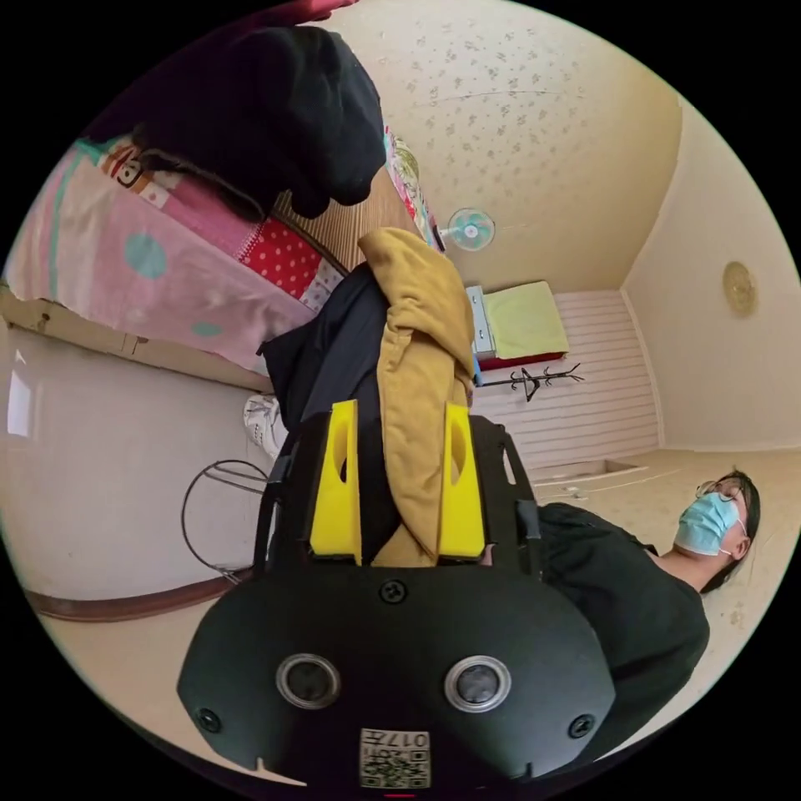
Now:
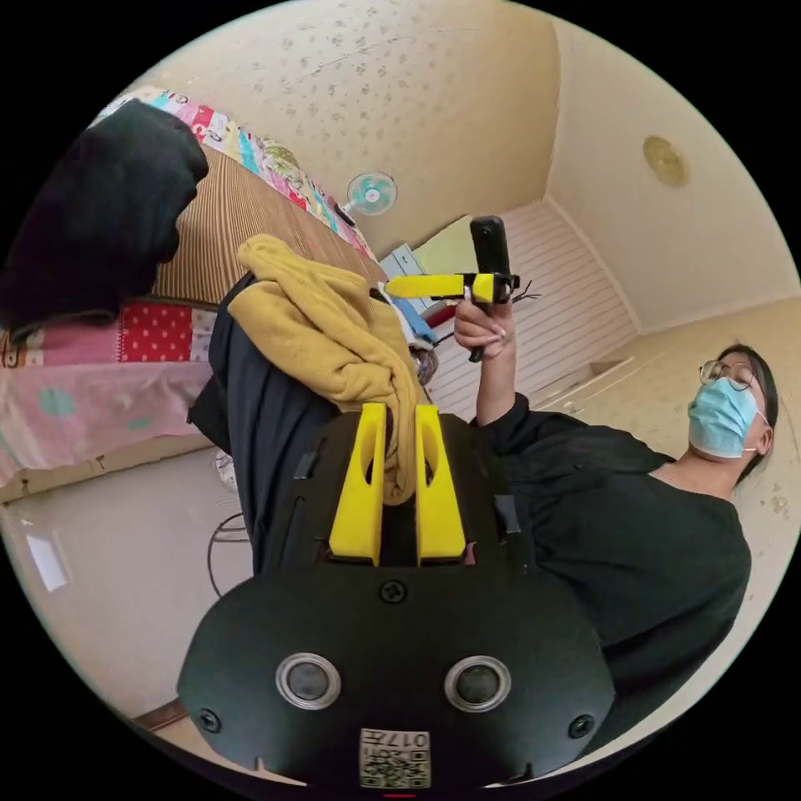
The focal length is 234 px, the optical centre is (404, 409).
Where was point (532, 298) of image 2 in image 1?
[575, 379]
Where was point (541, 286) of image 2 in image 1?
[587, 371]
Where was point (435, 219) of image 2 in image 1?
[514, 274]
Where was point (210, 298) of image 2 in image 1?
[338, 258]
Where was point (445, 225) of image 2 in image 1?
[521, 283]
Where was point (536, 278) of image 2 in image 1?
[585, 362]
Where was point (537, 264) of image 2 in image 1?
[591, 350]
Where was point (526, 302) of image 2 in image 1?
[569, 381]
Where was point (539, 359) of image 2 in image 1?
[560, 438]
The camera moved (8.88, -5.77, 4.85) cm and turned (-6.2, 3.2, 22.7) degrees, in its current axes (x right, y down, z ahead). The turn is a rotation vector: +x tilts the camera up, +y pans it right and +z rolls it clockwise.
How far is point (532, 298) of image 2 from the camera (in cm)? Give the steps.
Match in image 1: (575, 379)
Lens distortion: too large to triangulate
Depth by eye ≈ 296.8 cm
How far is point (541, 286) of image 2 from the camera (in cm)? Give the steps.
Match in image 1: (587, 371)
Lens distortion: too large to triangulate
Depth by eye ≈ 289.2 cm
